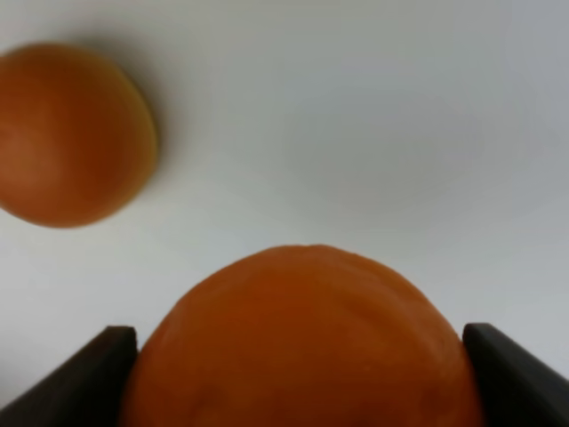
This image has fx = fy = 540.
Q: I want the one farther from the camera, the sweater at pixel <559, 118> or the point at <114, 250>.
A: Can't see any sweater
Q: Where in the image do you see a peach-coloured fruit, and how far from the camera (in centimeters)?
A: <69, 132>, 19cm
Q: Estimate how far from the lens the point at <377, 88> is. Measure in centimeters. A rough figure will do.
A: 23
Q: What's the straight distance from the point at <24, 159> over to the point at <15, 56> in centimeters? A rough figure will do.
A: 4
